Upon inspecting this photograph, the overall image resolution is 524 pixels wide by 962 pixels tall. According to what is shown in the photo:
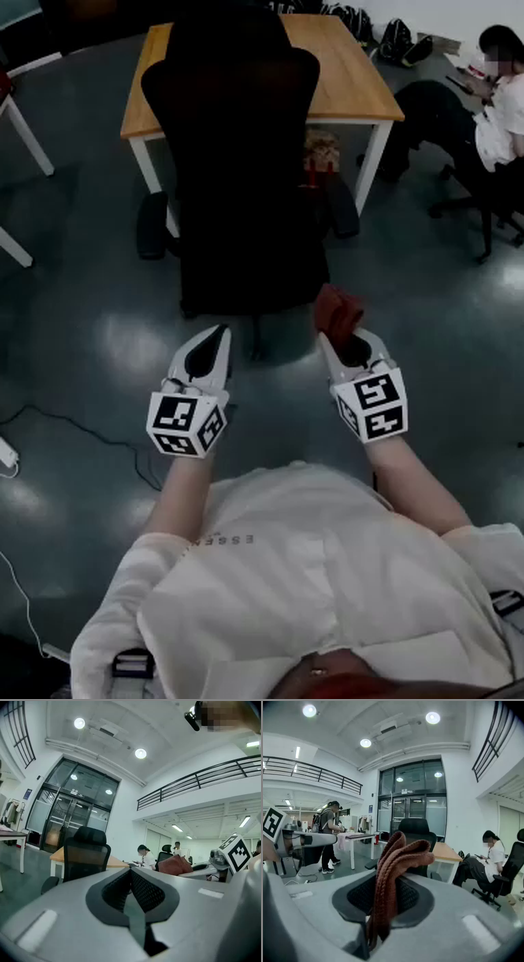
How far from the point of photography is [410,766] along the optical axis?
3.317 m

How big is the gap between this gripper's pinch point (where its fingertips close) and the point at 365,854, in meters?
2.523

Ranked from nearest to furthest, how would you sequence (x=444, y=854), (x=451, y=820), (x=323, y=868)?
(x=444, y=854)
(x=323, y=868)
(x=451, y=820)

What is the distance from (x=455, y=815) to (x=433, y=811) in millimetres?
876

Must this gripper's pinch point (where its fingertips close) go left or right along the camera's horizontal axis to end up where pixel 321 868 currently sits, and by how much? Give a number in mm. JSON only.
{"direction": "left", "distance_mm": 1542}

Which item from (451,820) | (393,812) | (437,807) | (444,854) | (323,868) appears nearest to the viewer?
(444,854)

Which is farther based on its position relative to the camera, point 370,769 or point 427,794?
point 370,769

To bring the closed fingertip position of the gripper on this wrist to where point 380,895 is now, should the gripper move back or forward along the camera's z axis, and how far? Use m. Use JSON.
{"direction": "back", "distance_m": 0.031}

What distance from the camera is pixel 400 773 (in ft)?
11.716

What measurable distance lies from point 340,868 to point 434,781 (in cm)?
452.4

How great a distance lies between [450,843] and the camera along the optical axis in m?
2.554

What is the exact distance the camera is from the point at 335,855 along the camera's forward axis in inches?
76.82

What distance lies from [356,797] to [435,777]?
4105 mm

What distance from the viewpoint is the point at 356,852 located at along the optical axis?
7.921 feet

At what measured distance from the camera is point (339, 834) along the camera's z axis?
59.79 inches

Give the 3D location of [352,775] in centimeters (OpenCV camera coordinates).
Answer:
(-232.6, -332.0, 359.8)

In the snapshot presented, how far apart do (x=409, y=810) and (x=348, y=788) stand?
11.180 ft

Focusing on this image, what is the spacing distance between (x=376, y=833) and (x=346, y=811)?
11.807 ft

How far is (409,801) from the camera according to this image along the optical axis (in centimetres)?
342.2

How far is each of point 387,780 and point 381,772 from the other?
2.800 ft

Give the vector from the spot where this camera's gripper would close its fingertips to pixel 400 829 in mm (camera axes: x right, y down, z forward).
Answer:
(105, -76, 801)

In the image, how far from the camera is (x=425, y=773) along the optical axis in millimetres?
3056

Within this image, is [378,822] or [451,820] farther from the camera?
[378,822]

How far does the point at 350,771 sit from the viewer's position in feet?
11.235

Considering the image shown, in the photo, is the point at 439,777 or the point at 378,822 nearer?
the point at 439,777

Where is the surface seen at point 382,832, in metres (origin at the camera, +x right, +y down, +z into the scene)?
(-0.607, 0.072, 4.254)

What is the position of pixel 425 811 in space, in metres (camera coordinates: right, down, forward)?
(1.375, -0.850, 3.143)
